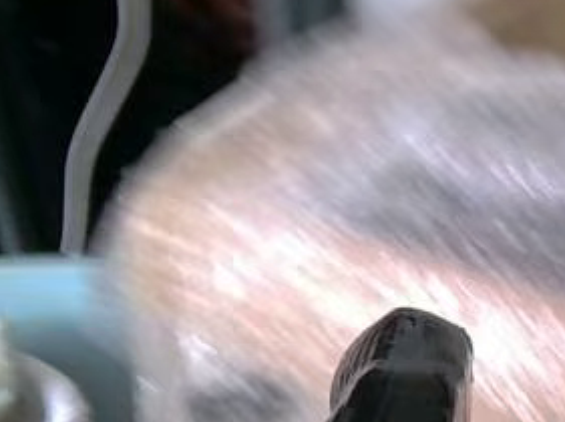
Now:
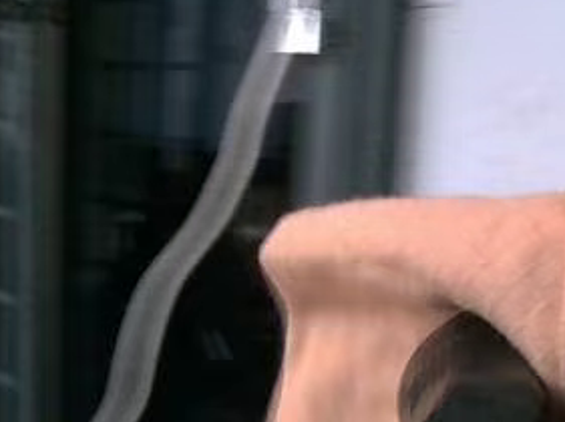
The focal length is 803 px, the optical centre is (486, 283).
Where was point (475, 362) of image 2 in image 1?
on the gripper
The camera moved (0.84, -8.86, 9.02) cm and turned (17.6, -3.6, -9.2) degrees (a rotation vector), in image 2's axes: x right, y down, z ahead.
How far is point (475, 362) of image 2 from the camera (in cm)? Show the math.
Same point in image 1: it moves with the camera, so can't triangulate
Depth by eye ≈ 7.5 cm
